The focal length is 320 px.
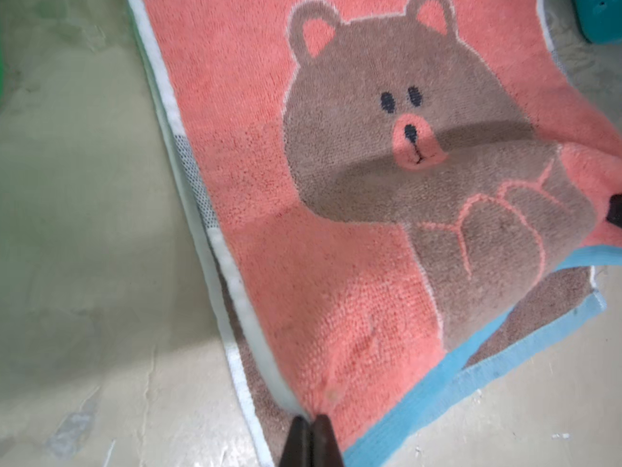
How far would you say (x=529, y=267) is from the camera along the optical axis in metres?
0.151

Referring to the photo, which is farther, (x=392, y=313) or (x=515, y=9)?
(x=515, y=9)

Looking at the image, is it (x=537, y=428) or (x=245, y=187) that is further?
(x=537, y=428)

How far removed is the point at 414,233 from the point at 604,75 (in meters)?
0.254

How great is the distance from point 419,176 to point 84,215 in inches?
6.30

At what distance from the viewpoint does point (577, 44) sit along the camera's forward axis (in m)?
0.246

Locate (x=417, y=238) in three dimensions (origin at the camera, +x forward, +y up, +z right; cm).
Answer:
(14.1, -0.1, 4.6)

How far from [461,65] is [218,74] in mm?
153

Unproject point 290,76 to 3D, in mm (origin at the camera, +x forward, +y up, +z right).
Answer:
(169, 79, -11)

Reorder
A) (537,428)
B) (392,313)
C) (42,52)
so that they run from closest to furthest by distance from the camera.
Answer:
(392,313)
(42,52)
(537,428)

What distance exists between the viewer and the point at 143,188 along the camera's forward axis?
0.153m

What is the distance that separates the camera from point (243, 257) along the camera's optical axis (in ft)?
0.485

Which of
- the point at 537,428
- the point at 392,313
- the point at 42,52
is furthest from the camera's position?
the point at 537,428

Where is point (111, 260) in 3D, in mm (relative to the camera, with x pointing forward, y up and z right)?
(148, -11, -92)

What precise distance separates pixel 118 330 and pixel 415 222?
142 millimetres

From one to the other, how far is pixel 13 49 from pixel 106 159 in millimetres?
60

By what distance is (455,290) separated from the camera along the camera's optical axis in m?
0.134

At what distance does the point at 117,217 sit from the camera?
149 mm

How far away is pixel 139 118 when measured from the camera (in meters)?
0.153

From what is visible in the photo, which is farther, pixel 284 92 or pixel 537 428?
pixel 537 428

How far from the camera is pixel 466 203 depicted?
0.151 metres

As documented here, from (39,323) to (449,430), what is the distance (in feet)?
0.715

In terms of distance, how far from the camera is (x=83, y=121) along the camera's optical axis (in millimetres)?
146
